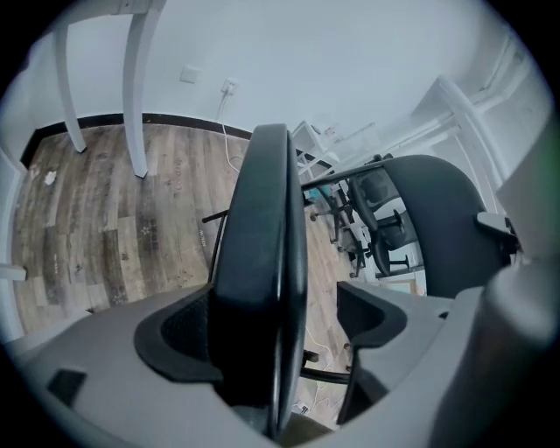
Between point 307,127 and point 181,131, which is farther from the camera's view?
point 307,127

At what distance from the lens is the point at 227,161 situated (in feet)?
2.886

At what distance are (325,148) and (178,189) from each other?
3.674 ft

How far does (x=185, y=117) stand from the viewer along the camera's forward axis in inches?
25.56

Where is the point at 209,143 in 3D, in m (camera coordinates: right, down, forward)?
(-0.522, -0.583, 0.823)

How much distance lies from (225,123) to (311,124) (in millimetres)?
779

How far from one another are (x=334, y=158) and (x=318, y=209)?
582 millimetres

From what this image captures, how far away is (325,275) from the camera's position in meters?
1.207

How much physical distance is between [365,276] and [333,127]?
7.012 ft

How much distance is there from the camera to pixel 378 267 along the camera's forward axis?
4.080ft

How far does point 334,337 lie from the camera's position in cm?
103.0

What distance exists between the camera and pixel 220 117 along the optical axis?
78.3cm

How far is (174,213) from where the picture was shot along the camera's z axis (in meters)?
0.573

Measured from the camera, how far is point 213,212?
2.347 feet

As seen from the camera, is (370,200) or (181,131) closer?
(181,131)

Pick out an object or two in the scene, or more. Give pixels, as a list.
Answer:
- seat (262,263)

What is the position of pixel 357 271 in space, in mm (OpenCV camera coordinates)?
(990, 632, 1492)

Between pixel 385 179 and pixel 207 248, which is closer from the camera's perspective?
pixel 207 248
